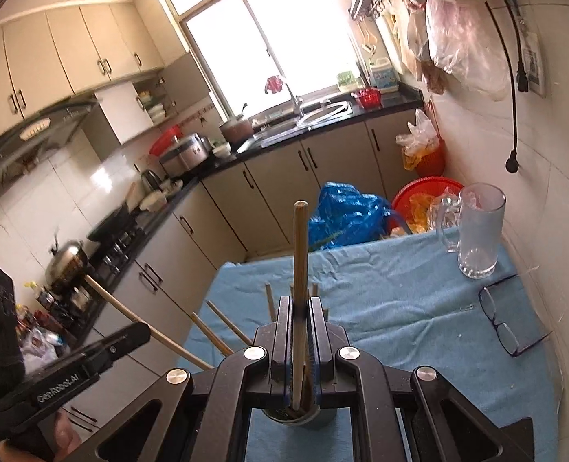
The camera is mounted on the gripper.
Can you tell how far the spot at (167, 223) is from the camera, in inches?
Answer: About 49.2in
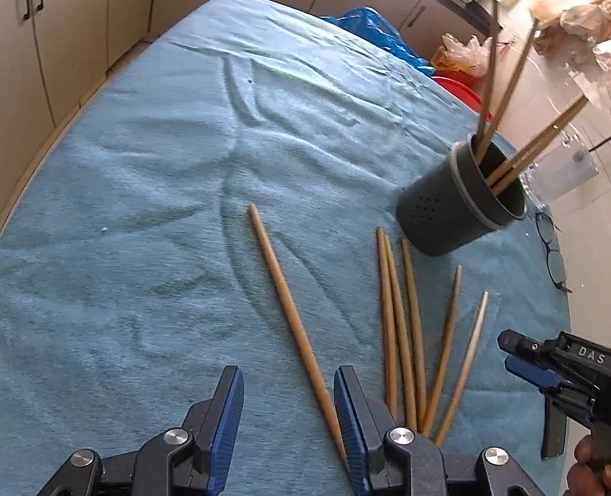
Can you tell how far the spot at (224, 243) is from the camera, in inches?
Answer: About 8.4in
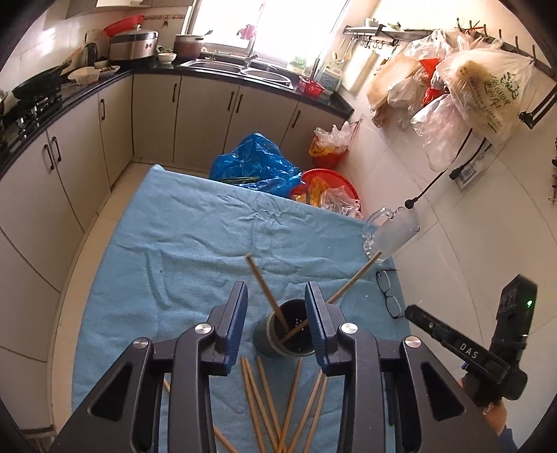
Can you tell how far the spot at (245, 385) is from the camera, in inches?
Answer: About 10.5in
